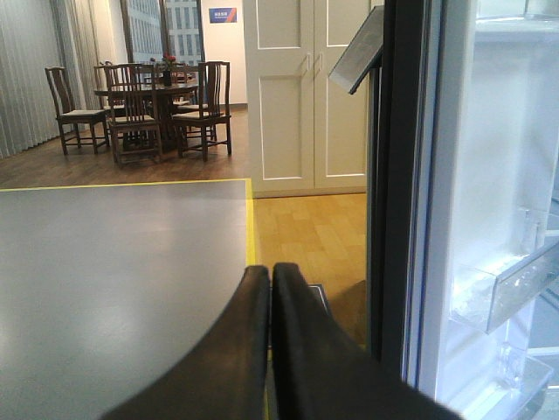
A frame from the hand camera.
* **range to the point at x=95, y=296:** 202.2 centimeters
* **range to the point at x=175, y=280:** 210.9 centimeters
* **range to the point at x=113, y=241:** 260.9 centimeters
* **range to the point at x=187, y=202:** 322.4 centimeters
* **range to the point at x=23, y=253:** 254.8 centimeters
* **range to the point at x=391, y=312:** 59.4 centimeters
